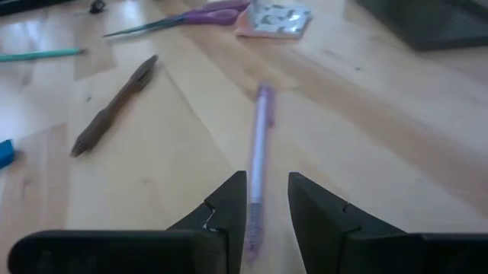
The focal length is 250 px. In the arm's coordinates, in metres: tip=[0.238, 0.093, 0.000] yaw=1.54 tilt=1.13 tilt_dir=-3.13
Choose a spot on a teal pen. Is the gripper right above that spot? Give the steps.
Teal pen: at (69, 52)
Going straight down, the gripper lands at: (270, 210)
Offset right in the picture ≈ -0.236 m
Offset up in the picture ≈ 0.230 m
Picture right, in the arm's axes = (cos(yaw), sin(yaw)) = (cos(1.54), sin(1.54)) = (0.031, 1.000)
Picture up, in the arm's axes = (-sin(yaw), cos(yaw)) = (-1.000, 0.031)
Move = offset right × picture right + offset up × picture up = -0.236 × (0.031, 1.000) + 0.230 × (-1.000, 0.031) = (-0.237, -0.229) m
Target = tip + move = (0.238, 0.093) + (-0.237, -0.229) = (0.001, -0.136) m
Distance to move = √((-0.237)² + (-0.229)²) = 0.330 m
Lined up (within 0.02 m)? 0.330 ≥ 0.02, so no
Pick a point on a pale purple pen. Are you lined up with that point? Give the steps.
Pale purple pen: at (263, 122)
Going straight down, the gripper lands at: (270, 210)
Offset right in the picture ≈ 0.000 m
Offset up in the picture ≈ 0.069 m
Picture right, in the arm's axes = (cos(yaw), sin(yaw)) = (cos(1.54), sin(1.54)) = (0.031, 1.000)
Picture up, in the arm's axes = (-sin(yaw), cos(yaw)) = (-1.000, 0.031)
Move = offset right × picture right + offset up × picture up = 0.000 × (0.031, 1.000) + 0.069 × (-1.000, 0.031) = (-0.069, 0.002) m
Target = tip + move = (0.238, 0.093) + (-0.069, 0.002) = (0.169, 0.095) m
Distance to move = √((-0.069)² + 0.002²) = 0.069 m
Lined up (within 0.02 m)? 0.069 ≥ 0.02, so no
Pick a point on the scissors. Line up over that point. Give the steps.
Scissors: at (219, 12)
Going straight down, the gripper lands at: (270, 210)
Offset right in the picture ≈ -0.049 m
Offset up in the picture ≈ 0.301 m
Picture right, in the arm's axes = (cos(yaw), sin(yaw)) = (cos(1.54), sin(1.54)) = (0.031, 1.000)
Picture up, in the arm's axes = (-sin(yaw), cos(yaw)) = (-1.000, 0.031)
Move = offset right × picture right + offset up × picture up = -0.049 × (0.031, 1.000) + 0.301 × (-1.000, 0.031) = (-0.303, -0.040) m
Target = tip + move = (0.238, 0.093) + (-0.303, -0.040) = (-0.065, 0.053) m
Distance to move = √((-0.303)² + (-0.040)²) = 0.306 m
Already lined up (within 0.02 m)? 0.306 ≥ 0.02, so no
